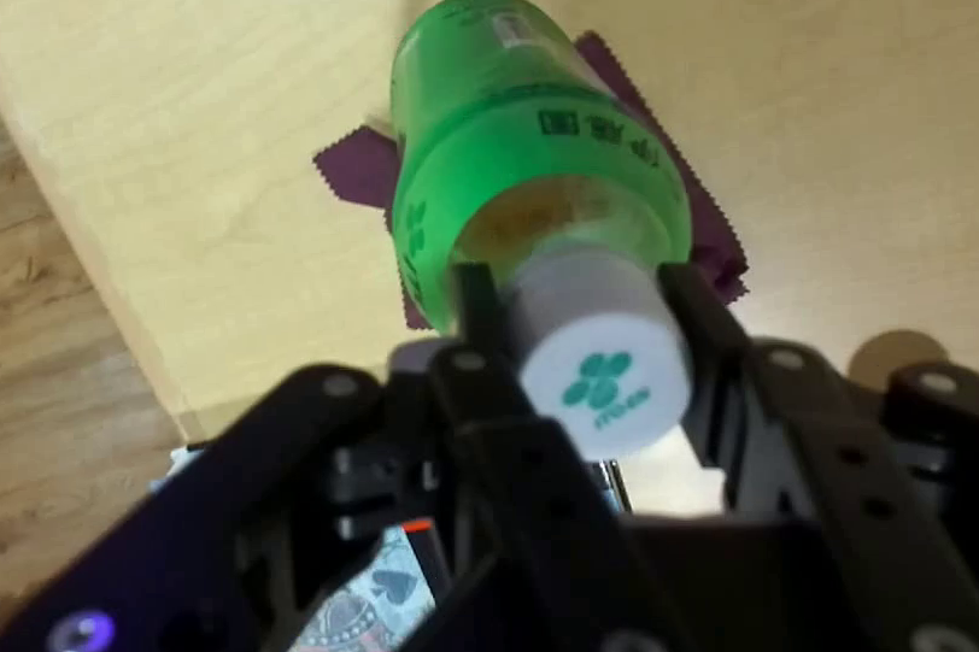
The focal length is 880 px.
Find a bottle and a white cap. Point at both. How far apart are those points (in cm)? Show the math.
Bottle: at (541, 188), depth ≈ 17.4 cm
White cap: at (601, 345), depth ≈ 14.2 cm
Offset across the image ≈ 2.8 cm
Depth offset = 17.4 - 14.2 = 3.2 cm
Total distance = √(offset across the image² + depth offset²) = √(2.8² + 3.2²) = 4.3 cm
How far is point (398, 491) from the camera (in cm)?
12.0
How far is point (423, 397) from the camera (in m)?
0.13
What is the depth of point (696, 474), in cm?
46.5
